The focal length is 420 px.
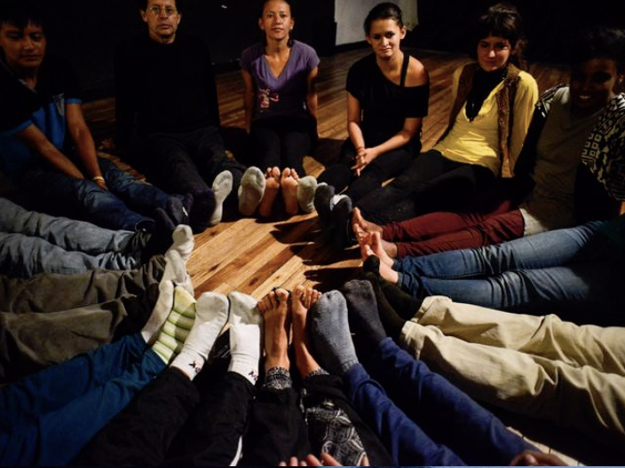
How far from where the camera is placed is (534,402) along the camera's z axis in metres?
1.09

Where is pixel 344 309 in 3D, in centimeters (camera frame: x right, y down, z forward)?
(10, 24, 134)

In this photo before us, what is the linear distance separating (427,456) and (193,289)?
41.4 inches

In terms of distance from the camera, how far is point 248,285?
167cm

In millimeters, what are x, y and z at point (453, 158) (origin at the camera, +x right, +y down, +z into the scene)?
(679, -366, 2049)

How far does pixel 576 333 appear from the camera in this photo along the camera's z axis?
3.81 ft

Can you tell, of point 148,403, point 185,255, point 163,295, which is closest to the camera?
point 148,403

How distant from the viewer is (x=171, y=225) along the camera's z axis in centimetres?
158

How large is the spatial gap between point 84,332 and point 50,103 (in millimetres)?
1313

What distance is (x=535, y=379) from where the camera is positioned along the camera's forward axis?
108 cm

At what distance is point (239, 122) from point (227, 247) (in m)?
1.70

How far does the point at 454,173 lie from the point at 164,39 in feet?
5.46

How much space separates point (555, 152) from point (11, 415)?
1980 millimetres

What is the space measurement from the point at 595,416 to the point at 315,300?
80 centimetres

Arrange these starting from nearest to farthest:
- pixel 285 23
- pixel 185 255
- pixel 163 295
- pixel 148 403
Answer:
pixel 148 403, pixel 163 295, pixel 185 255, pixel 285 23

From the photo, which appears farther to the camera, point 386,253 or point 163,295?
point 386,253

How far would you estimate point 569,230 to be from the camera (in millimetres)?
1495

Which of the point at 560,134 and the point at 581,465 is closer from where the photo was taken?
the point at 581,465

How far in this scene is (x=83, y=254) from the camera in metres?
1.50

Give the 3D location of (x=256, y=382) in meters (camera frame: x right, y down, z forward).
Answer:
(-0.17, 0.44, 1.25)

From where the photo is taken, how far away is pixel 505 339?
47.3 inches

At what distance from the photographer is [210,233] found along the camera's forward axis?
6.44 ft

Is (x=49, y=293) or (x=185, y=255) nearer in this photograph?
(x=49, y=293)
